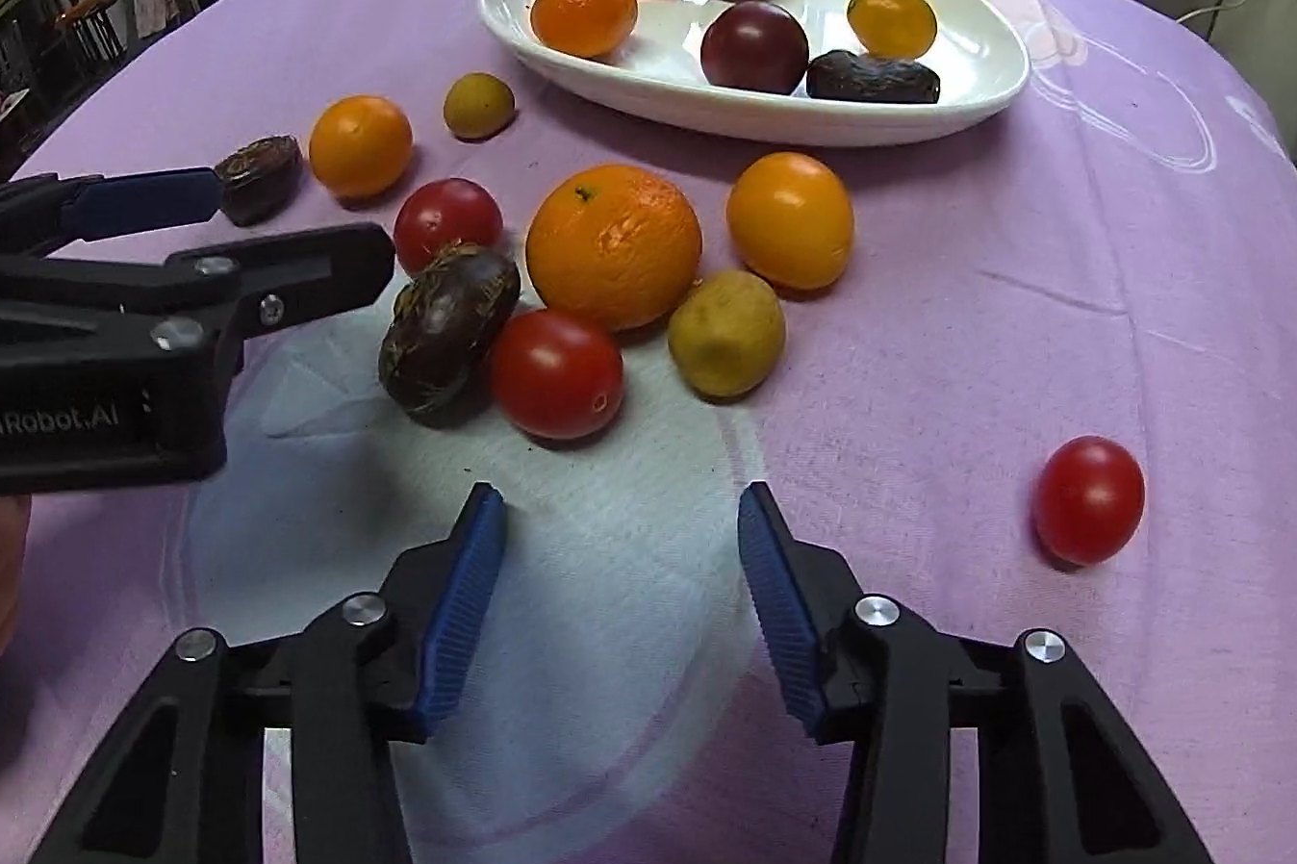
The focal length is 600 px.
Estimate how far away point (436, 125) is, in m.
0.22
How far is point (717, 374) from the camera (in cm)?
13.3
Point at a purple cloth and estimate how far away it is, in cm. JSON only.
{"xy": [1113, 259], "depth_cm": 16.5}
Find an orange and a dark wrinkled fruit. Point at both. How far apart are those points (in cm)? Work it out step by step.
Orange: at (611, 245), depth ~ 13.4 cm
Dark wrinkled fruit: at (451, 315), depth ~ 12.1 cm
Difference in the image plane ~ 3.7 cm
Depth difference = 13.4 - 12.1 = 1.3 cm
Distance = sqrt(difference in the image plane**2 + depth difference**2) = sqrt(3.7**2 + 1.3**2) = 3.9 cm
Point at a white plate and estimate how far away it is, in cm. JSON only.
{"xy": [665, 63], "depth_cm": 22.9}
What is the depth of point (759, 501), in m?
0.11
